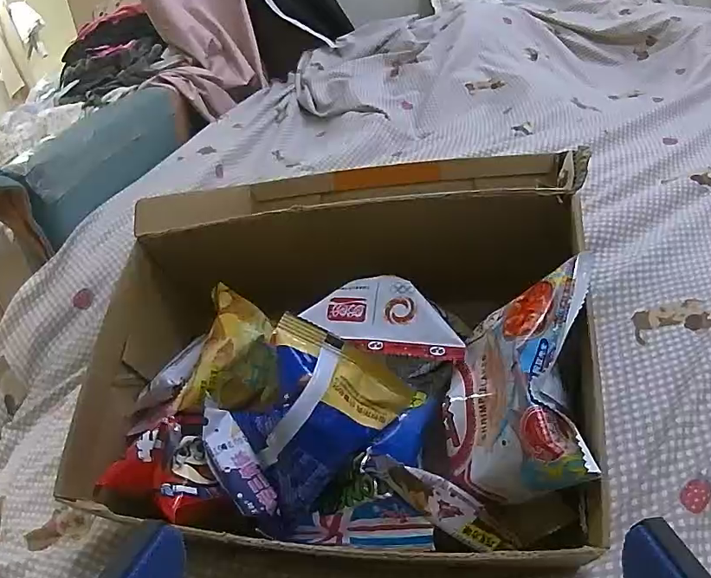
The point at (597, 485) sits 184 millimetres from the camera.
Along the camera's viewing axis, the point at (604, 270) is 428 millimetres out.
The estimated depth of the point at (477, 129) from the camera is 821 millimetres.
The camera sees the point at (95, 457) at a depth of 284 millimetres.
The depth of the point at (681, 185) is 502 millimetres.
Measured from the camera, the point at (529, 292) is 242 millimetres away.
